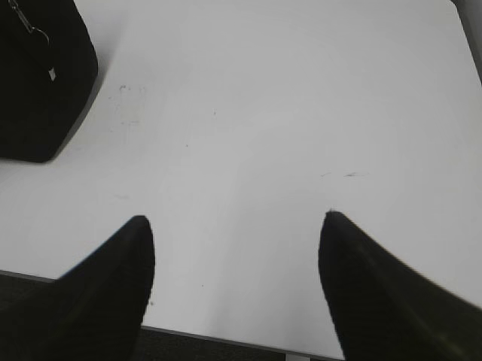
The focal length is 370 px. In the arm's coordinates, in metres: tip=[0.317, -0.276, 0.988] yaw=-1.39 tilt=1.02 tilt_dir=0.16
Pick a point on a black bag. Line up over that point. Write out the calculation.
Black bag: at (38, 98)
Where the gripper would land: (228, 348)
Gap right in the picture: about -0.178 m
Gap up in the picture: about 0.204 m
Picture right, in the arm's axes = (cos(yaw), sin(yaw)) = (cos(-1.39), sin(-1.39)) = (0.180, -0.984)
Picture up, in the arm's axes = (-sin(yaw), cos(yaw)) = (0.984, 0.180)
Move = gap right * picture right + gap up * picture up = -0.178 * (0.180, -0.984) + 0.204 * (0.984, 0.180) = (0.169, 0.212) m
New position = tip + move = (0.317, -0.276) + (0.169, 0.212) = (0.486, -0.064) m
Length of the move = sqrt(0.169^2 + 0.212^2) = 0.271 m
Lined up already (within 0.02 m)? 0.271 >= 0.02, so no
